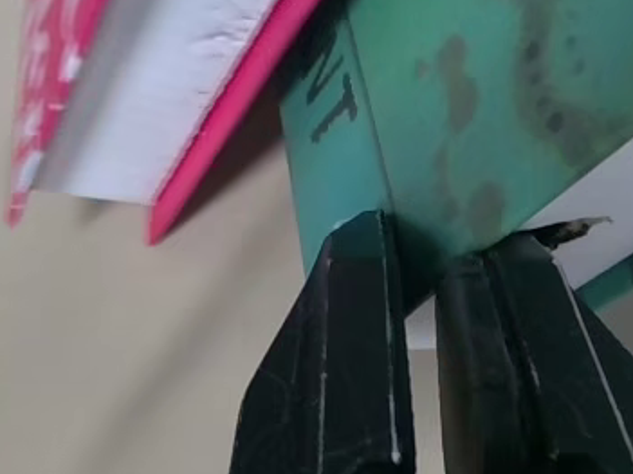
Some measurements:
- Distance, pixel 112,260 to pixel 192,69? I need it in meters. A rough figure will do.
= 0.06
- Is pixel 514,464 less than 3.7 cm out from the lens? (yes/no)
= No.
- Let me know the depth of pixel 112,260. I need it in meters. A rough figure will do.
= 0.17
